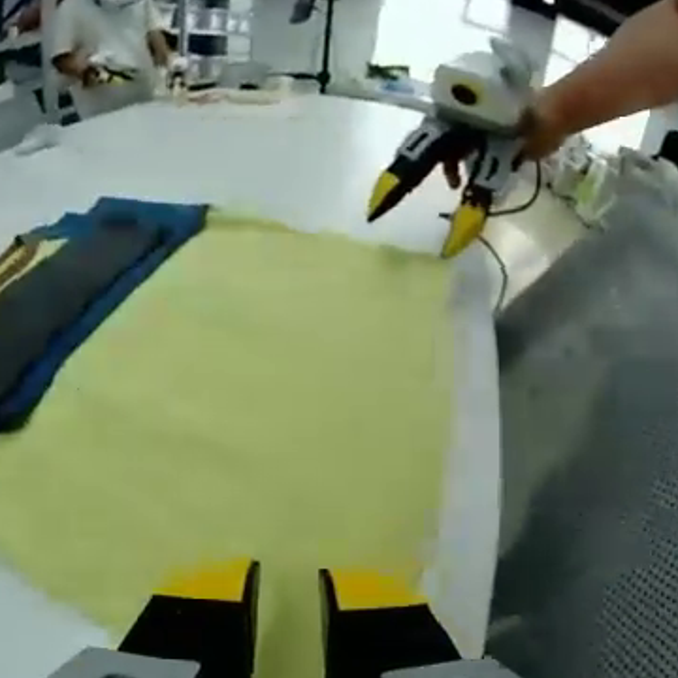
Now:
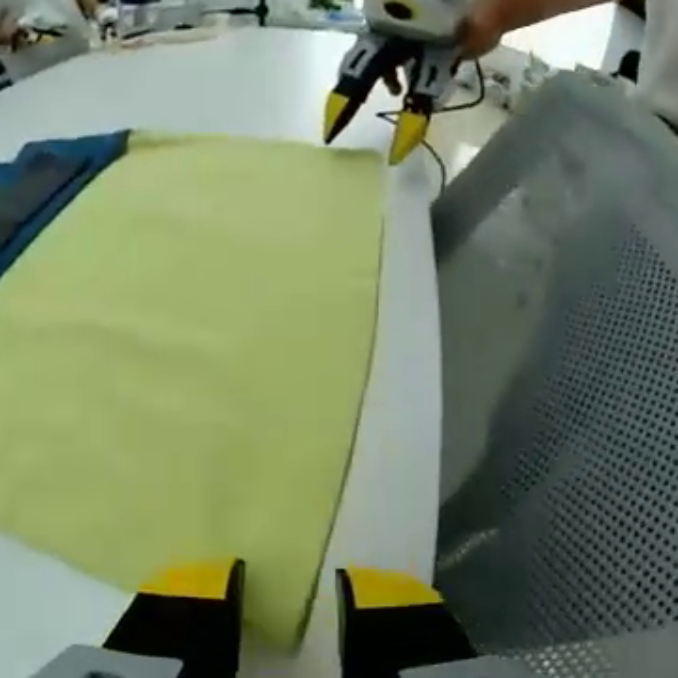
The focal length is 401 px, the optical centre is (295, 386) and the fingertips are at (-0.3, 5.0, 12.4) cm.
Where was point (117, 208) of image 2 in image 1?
[198, 292]
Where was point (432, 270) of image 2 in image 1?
[495, 389]
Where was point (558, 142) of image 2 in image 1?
[622, 270]
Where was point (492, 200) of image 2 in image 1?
[554, 321]
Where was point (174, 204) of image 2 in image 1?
[255, 297]
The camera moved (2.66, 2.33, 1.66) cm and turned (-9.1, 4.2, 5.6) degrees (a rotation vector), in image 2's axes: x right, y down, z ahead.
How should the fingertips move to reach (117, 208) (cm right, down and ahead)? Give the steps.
In image 1: (198, 292)
Lens distortion: too large to triangulate
Depth ≈ 24.7 cm
Right of the camera ≈ -12.8 cm
Down from the camera ≈ -12.8 cm
From the fingertips = (right, down, depth) − fingertips = (-12.8, -12.8, 24.7) − (-0.3, 5.0, 12.4) = (-12.5, -17.8, 12.3) cm
Between the fingers? no
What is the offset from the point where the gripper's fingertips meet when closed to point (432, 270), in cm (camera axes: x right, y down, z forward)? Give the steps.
In image 1: (495, 389)
Lens distortion: too large to triangulate
Depth ≈ 23.0 cm
Right of the camera ≈ 8.4 cm
Down from the camera ≈ -7.2 cm
From the fingertips = (right, down, depth) − fingertips = (8.4, -7.2, 23.0) − (-0.3, 5.0, 12.4) = (8.7, -12.2, 10.6) cm
Between the fingers? no
